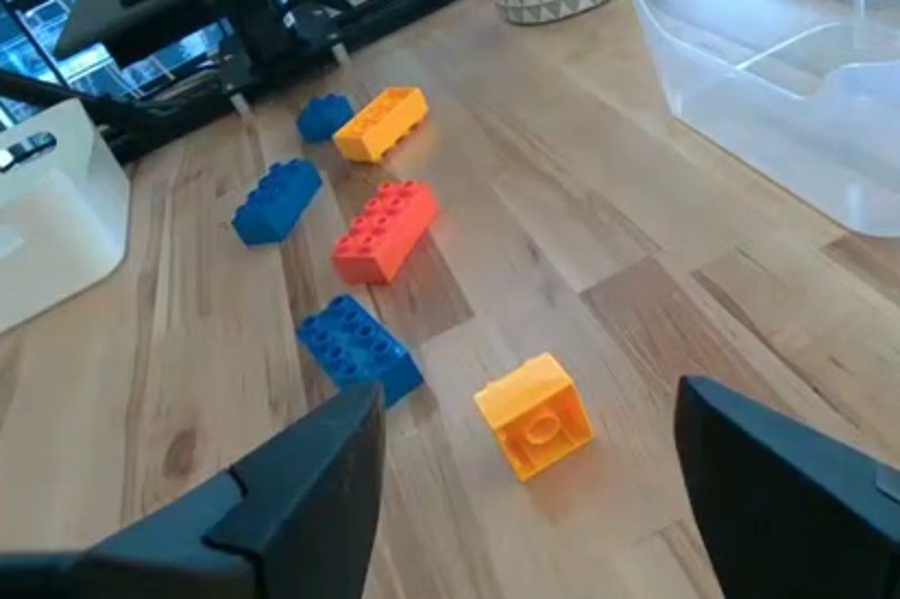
Question: If the camera fired its flash, would the red-orange block at <373, 249> catch less of that light than the small orange block at <528, 401>?
(A) no
(B) yes
Answer: B

Question: A vertical line sweeps across the photo from right to left. Which does it reach last, the small orange block at <528, 401> or the red-orange block at <373, 249>?
(A) the red-orange block
(B) the small orange block
Answer: A

Question: Sweeping your eyes across this photo in one direction, from which side, right or left, should you start so that the small orange block at <528, 401> is seen before the blue block at <358, 351>?
(A) left
(B) right
Answer: B

Question: In a coordinate system for this image where y increases upward, would the blue block at <358, 351> get a lower y value than the red-orange block at <373, 249>?
(A) no
(B) yes
Answer: B

Question: If an ultrasonic sensor beside the lens pinged both, which echo would return last: the red-orange block at <373, 249> or the small orange block at <528, 401>?
(A) the small orange block
(B) the red-orange block
Answer: B

